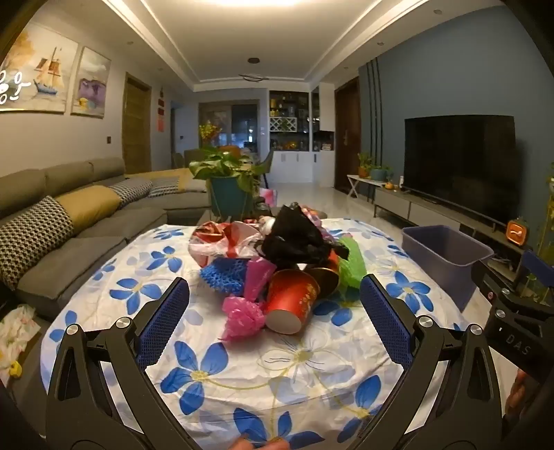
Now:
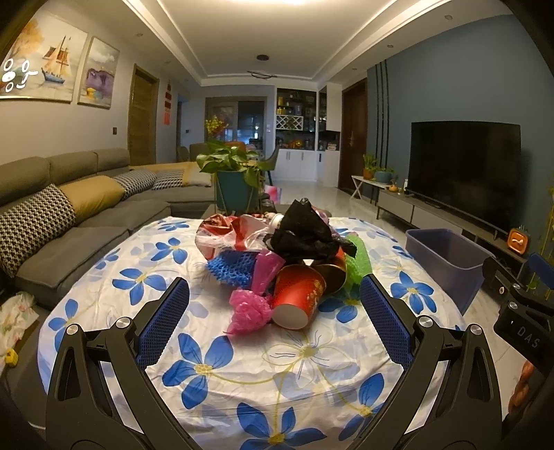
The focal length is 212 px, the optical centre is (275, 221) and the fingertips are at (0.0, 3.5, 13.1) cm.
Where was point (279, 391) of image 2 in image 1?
[275, 396]
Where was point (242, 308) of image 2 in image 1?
[235, 315]
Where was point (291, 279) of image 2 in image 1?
[283, 284]
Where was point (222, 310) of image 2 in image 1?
[217, 317]
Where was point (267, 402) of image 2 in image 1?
[263, 406]
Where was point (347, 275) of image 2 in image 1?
[341, 278]
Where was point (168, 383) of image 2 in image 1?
[166, 390]
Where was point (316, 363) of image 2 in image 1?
[311, 367]
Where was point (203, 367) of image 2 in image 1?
[199, 373]
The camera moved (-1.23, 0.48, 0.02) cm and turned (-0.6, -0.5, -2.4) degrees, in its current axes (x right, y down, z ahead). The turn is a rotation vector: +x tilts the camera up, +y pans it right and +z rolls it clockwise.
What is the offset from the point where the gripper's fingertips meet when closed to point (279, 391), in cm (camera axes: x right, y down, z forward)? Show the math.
Same point in image 1: (275, 396)
Lens distortion: too large to triangulate
Depth ~ 17.8 cm
Right of the camera ~ 0.5 cm
Down from the camera ~ 19.0 cm
Offset = (right, down, depth) - fingertips = (0.5, 19.0, 17.8) - (0.0, 3.5, 13.1) = (0.5, 15.5, 4.7) cm
Between the fingers? no
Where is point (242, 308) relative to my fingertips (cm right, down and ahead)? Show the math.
Same point in image 1: (235, 315)
Lens distortion: small
Corrected for the turn = (235, 315) rotated by (0.6, 0.5, 2.4) degrees = (233, 310)
Shift in x = 233 - 242 = -9 px, too small to triangulate
Depth ~ 24.7 cm
Right of the camera ~ -4.1 cm
Down from the camera ~ 10.9 cm
Offset = (right, down, depth) - fingertips = (-4.1, 10.9, 24.7) - (0.0, 3.5, 13.1) = (-4.1, 7.4, 11.6) cm
Between the fingers? no
